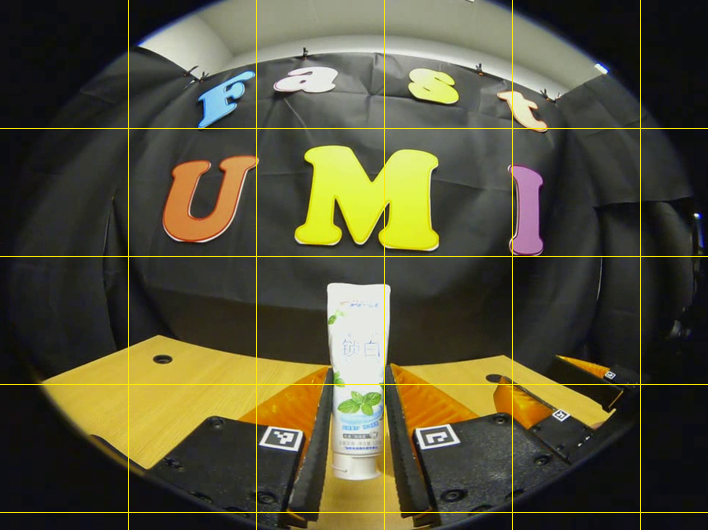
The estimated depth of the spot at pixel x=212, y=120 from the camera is 54.1 cm.
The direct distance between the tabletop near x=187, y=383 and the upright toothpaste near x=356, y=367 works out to 46.3 cm.
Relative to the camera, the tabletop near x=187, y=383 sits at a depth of 33.6 cm.
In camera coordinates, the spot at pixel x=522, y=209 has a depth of 53.3 cm.
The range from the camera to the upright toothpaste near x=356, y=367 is 11.9 cm.
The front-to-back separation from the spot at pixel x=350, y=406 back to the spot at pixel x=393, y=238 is 44.3 cm.
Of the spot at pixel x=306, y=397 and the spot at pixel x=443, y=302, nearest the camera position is the spot at pixel x=306, y=397.
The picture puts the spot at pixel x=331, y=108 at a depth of 55.9 cm.
